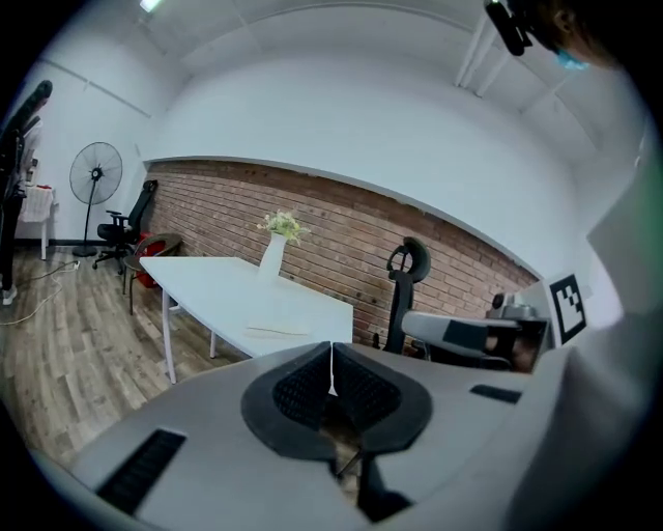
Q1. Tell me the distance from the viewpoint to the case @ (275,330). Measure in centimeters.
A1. About 37.1 cm.

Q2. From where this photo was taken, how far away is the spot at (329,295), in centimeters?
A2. About 101.5 cm.

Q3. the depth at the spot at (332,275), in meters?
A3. About 1.010 m.

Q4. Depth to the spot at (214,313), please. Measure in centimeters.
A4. About 34.0 cm.

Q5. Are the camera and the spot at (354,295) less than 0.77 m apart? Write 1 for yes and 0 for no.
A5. 0

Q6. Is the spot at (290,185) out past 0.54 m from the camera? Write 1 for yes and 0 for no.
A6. 1

